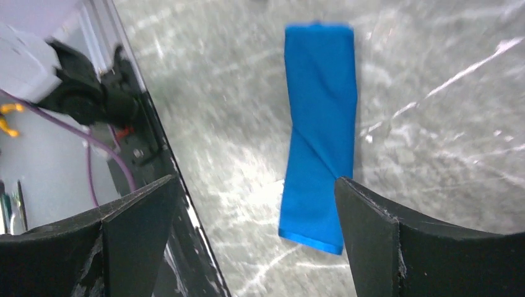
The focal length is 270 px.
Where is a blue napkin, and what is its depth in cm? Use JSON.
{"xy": [319, 60], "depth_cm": 32.2}
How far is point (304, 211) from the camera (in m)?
0.307
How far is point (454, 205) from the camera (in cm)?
27.4
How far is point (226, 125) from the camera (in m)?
0.390
